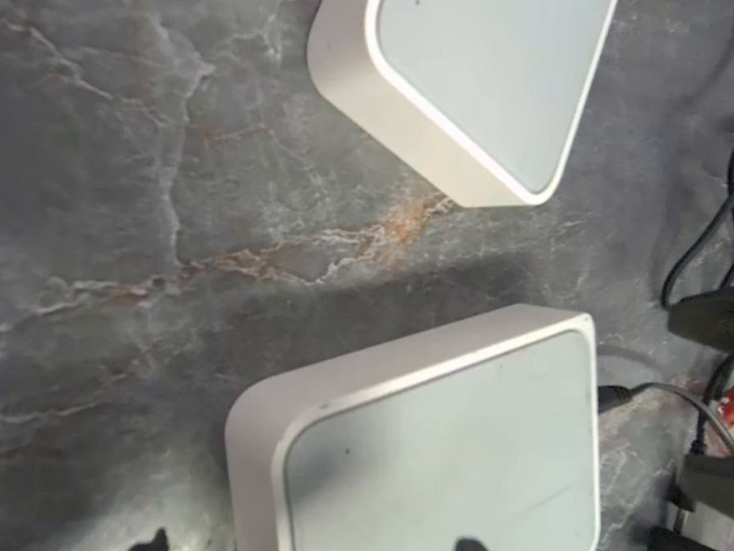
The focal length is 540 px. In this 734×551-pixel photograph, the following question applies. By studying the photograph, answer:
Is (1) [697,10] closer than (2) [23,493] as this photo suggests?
No

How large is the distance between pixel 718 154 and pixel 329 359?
0.686 feet

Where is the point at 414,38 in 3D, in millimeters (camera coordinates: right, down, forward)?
(9, -46, 114)

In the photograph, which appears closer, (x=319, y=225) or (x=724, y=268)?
(x=319, y=225)

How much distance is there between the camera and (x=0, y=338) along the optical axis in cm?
8.9

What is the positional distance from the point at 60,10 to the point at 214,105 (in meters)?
0.032

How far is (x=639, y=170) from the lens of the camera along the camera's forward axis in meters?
0.215

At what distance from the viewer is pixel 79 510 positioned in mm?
100

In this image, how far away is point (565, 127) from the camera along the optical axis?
14.8cm

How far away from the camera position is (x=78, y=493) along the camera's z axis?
0.099 metres

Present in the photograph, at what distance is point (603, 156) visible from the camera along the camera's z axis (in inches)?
7.85

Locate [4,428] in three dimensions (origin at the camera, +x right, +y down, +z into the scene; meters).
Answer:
(-0.065, 0.026, 0.091)

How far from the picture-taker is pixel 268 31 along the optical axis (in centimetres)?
11.7

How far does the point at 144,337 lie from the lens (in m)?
0.105

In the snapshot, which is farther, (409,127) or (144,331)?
(409,127)

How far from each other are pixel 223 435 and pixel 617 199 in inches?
6.28

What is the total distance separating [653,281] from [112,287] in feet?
0.661

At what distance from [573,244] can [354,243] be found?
90mm

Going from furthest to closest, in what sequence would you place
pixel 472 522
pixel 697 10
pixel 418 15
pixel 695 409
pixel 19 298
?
pixel 695 409 > pixel 697 10 > pixel 472 522 > pixel 418 15 > pixel 19 298

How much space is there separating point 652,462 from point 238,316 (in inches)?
7.56

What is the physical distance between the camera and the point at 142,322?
0.344ft

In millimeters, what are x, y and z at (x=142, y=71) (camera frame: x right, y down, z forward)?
(-44, -37, 101)

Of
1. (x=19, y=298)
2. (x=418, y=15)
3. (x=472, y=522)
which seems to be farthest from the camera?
(x=472, y=522)
